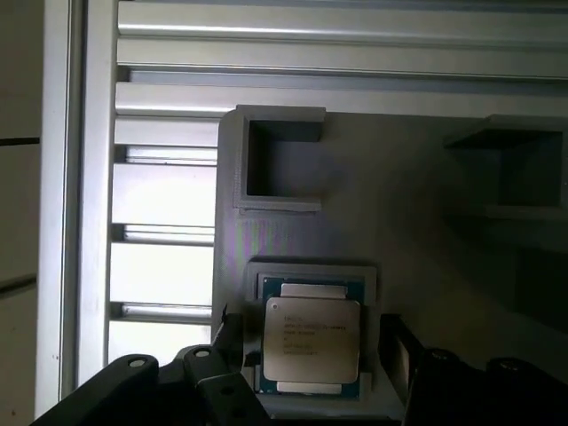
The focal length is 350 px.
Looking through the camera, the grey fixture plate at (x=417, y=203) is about 16.6 centimetres away.
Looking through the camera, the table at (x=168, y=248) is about 17.5 centimetres away.
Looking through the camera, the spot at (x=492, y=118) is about 13.0 centimetres away.
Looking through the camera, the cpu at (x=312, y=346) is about 15.3 centimetres away.
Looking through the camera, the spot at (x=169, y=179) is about 17.4 centimetres away.
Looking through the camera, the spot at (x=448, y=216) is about 16.6 centimetres away.
